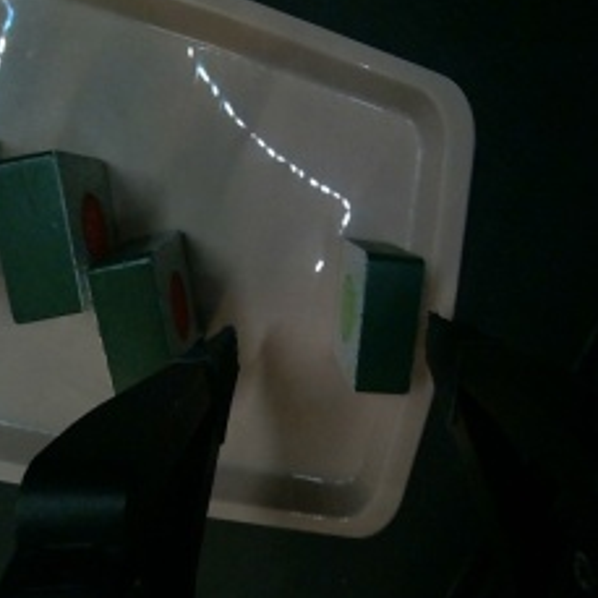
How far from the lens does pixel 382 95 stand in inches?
6.16

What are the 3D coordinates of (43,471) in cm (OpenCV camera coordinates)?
(-4.6, 2.3, 7.4)

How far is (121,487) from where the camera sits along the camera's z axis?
7.2 cm

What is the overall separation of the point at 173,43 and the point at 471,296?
14.2 centimetres

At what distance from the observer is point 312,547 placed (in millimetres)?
186

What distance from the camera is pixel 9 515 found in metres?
0.171

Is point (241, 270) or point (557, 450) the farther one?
point (241, 270)

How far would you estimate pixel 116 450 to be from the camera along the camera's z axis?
3.09 inches

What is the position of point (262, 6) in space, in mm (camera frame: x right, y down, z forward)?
(-13, -78, 144)

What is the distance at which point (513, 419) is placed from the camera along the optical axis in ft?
0.304

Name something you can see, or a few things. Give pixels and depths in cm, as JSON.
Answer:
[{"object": "pink tray", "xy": [291, 157], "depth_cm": 15.9}]

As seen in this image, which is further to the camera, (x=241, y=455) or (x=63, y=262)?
(x=241, y=455)

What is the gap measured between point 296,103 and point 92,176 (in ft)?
0.247

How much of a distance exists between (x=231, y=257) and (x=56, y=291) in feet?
0.201

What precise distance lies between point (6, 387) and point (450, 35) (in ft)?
0.669

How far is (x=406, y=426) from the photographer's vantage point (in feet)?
0.551

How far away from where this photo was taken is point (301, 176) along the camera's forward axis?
160 mm

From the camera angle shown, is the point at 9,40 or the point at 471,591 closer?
the point at 9,40
